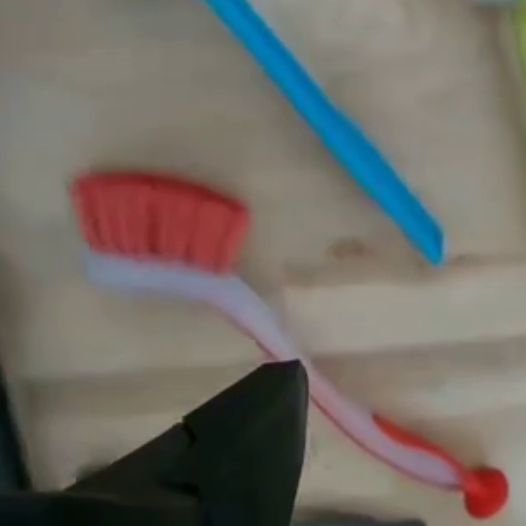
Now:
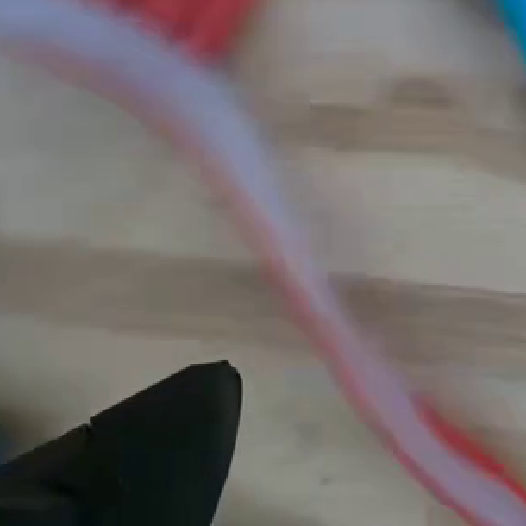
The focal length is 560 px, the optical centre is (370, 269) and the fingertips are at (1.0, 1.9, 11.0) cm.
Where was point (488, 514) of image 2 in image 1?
[424, 470]
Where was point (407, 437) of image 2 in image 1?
[370, 438]
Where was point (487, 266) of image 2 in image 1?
[403, 332]
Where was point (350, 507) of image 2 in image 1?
[346, 480]
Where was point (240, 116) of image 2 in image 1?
[248, 290]
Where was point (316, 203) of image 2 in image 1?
[296, 321]
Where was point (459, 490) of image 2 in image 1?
[405, 461]
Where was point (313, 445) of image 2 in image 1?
[317, 449]
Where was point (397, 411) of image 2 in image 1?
[361, 425]
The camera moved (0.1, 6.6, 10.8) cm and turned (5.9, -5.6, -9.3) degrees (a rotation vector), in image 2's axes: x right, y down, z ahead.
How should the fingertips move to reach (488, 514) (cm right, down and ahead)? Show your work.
Same point in image 1: (424, 470)
Lens distortion: small
Without the rotation = (424, 470) rotated by (-5.9, 5.6, 9.3) degrees = (443, 552)
Disparity in x = 443 − 488 = -45 px
Pixels from centre = 443 − 370 = 73 px
Depth = (focal length × move right − pixels from centre × move ahead) ÷ disparity = (560 × 0.1 − 73 × 10.8) ÷ (-45) = (56 − 788.4) ÷ (-45) = -732.4 ÷ (-45) = 16.3 cm
Right of the camera = (x − centre x) × depth ÷ focal length = (488 − 370) × 16.3 ÷ 560 = 3.4 cm
Down from the camera = (y − centre y) × depth ÷ focal length = (514 − 269) × 16.3 ÷ 560 = 7.1 cm
From the fingertips = (right, down, depth) − fingertips = (3.4, 7.1, 16.3) − (1.0, 1.9, 11.0) = (2.4, 5.2, 5.3) cm
Would closing now pinch that exact spot? no
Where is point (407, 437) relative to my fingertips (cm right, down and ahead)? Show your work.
Same point in image 1: (370, 438)
Lens distortion: small
Without the rotation = (370, 438) rotated by (-5.9, 5.6, 9.3) degrees = (392, 506)
Disparity in y = 506 − 437 = 69 px
Pixels from centre = 506 − 269 = 237 px
Depth = (focal length × move down − pixels from centre × move ahead) ÷ disparity = (560 × 6.6 − 237 × 10.8) ÷ 69 = (3696 − 2559.6) ÷ 69 = 1136.4 ÷ 69 = 16.5 cm
Right of the camera = (x − centre x) × depth ÷ focal length = (407 − 370) × 16.5 ÷ 560 = 1.1 cm
Down from the camera = (y − centre y) × depth ÷ focal length = (437 − 269) × 16.5 ÷ 560 = 5.0 cm
From the fingertips = (right, down, depth) − fingertips = (1.1, 5.0, 16.5) − (1.0, 1.9, 11.0) = (0.1, 3.1, 5.5) cm
Would closing now pinch that exact spot? no
